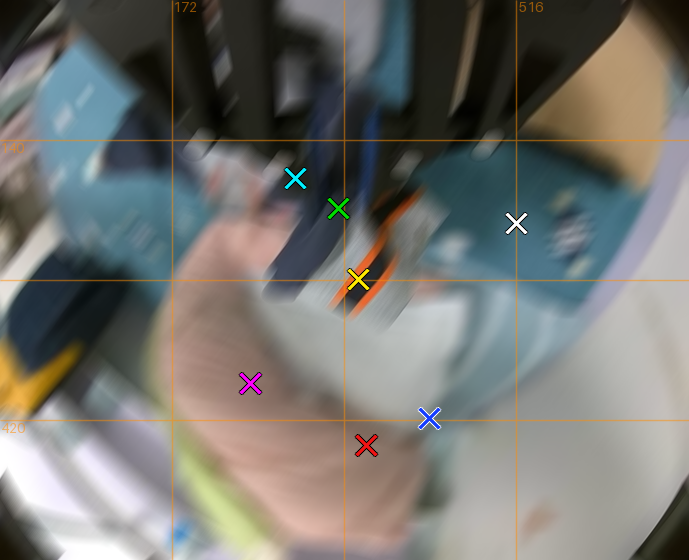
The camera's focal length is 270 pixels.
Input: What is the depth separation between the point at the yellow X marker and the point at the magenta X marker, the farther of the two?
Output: 18.3 cm
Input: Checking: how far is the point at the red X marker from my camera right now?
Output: 30.2 cm
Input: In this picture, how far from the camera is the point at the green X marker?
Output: 11.0 cm
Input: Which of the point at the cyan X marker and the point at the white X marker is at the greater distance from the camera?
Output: the point at the white X marker
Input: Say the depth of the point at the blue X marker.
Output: 36.8 cm
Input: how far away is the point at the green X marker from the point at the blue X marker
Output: 38.6 cm
